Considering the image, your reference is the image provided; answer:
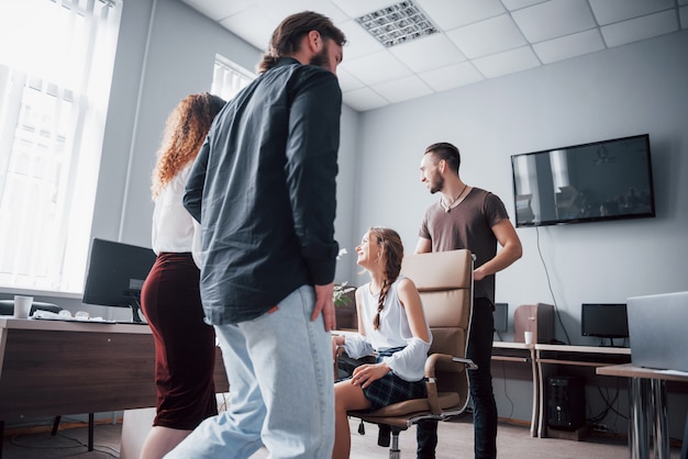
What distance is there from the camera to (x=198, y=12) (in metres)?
4.13

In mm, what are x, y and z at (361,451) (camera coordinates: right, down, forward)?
(97, 1264, 2848)

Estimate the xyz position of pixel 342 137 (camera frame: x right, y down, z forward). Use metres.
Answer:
(-0.02, -1.04, 5.68)

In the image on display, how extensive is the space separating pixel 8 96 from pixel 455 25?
330 cm

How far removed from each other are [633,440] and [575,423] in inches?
71.3

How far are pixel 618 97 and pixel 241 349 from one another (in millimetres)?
4333

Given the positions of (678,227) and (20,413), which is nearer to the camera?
(20,413)

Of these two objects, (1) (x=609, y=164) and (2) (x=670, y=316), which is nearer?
(2) (x=670, y=316)

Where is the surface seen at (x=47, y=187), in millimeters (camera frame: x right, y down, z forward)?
(-1894, -271, 3205)

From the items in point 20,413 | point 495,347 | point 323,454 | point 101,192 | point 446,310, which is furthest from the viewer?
point 495,347

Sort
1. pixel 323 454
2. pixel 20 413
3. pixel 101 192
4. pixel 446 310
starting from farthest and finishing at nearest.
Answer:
pixel 101 192 → pixel 446 310 → pixel 20 413 → pixel 323 454

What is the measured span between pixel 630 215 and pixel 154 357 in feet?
12.2

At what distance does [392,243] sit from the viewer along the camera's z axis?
6.52 ft

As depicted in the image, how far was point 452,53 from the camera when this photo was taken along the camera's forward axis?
459 cm

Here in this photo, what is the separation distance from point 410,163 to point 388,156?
0.31 meters

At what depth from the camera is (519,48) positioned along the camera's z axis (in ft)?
14.7

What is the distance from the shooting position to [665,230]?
3930mm

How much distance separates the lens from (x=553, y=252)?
4.39 metres

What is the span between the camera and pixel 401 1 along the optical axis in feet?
12.7

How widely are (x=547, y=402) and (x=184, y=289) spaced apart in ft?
10.6

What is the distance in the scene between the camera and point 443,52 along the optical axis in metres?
4.57

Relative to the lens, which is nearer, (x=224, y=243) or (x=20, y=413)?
(x=224, y=243)

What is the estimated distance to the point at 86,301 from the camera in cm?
213
